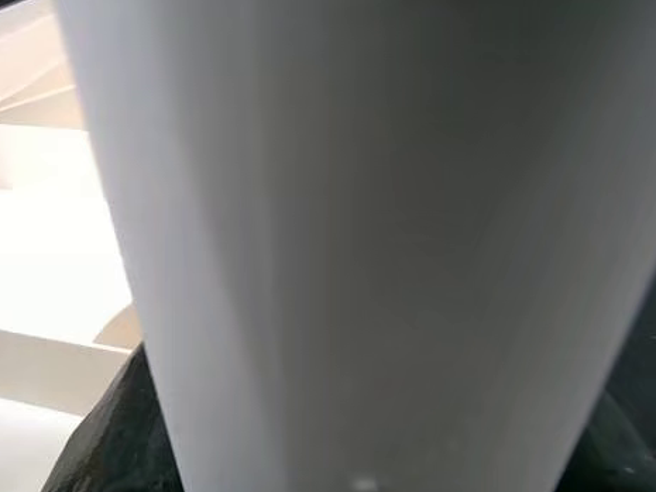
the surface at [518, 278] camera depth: 0.050 m
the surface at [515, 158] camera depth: 0.045 m
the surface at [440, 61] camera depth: 0.041 m
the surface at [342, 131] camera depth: 0.044 m
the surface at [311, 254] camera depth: 0.049 m
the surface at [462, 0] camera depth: 0.039 m
